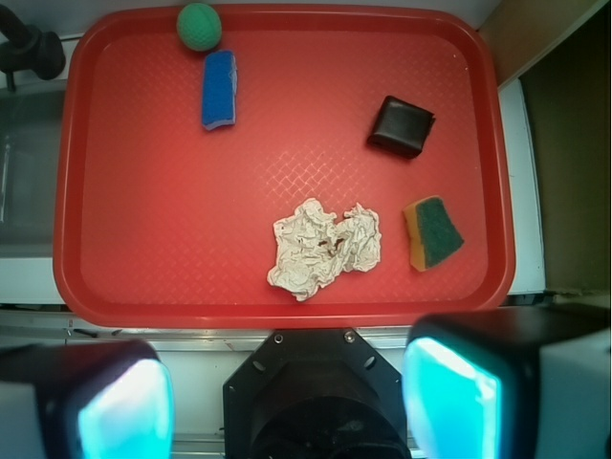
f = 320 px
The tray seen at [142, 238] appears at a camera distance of 0.275 m.
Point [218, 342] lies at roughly 0.271 m from the camera.
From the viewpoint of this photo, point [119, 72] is 0.286 m away.
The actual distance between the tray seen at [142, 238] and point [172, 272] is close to 0.040 m.
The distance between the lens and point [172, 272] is 0.273 m.
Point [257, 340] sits 0.270 m from the camera.
